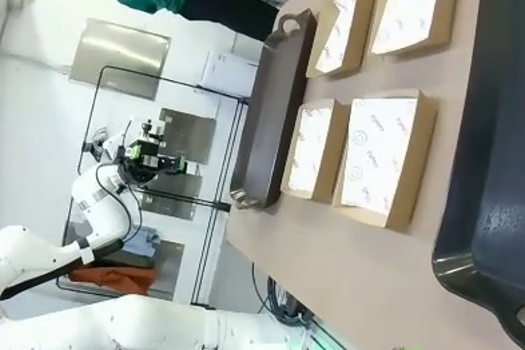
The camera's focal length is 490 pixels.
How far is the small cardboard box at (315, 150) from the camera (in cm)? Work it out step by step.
Real size ≈ 14.6 cm
Edges: (305, 199), (327, 101)
Apparent size = √((327 − 305)² + (199 − 101)²) = 100 px
Distance = focal length × real size / apparent size = 490 × 14.6 / 100 = 71.5 cm
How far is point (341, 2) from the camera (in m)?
0.691
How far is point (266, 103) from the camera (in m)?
1.022
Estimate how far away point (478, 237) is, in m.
0.366
